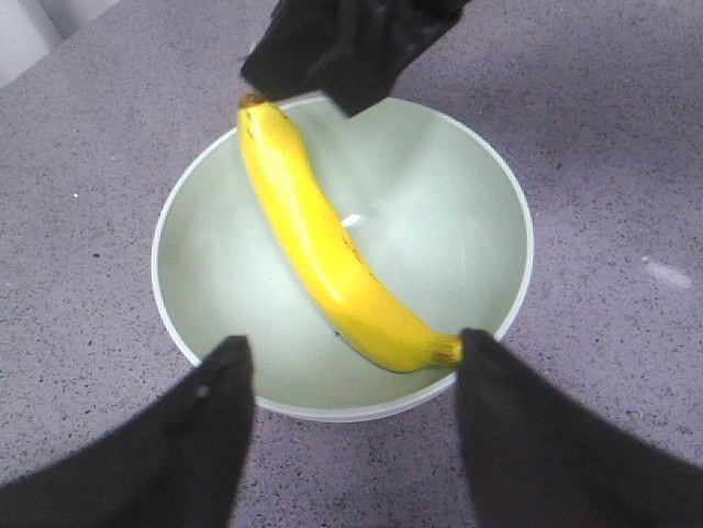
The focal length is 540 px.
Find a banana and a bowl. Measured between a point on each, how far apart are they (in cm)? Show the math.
Banana: pixel (365, 312), depth ≈ 27.8 cm
Bowl: pixel (431, 204), depth ≈ 34.6 cm
Difference across the image ≈ 7.5 cm
Depth difference = 34.6 − 27.8 = 6.8 cm
Distance = √(difference across the image² + depth difference²) = √(7.5² + 6.8²) = 10.1 cm
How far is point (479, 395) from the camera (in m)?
0.10
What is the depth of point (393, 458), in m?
0.30
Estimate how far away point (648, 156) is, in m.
0.41
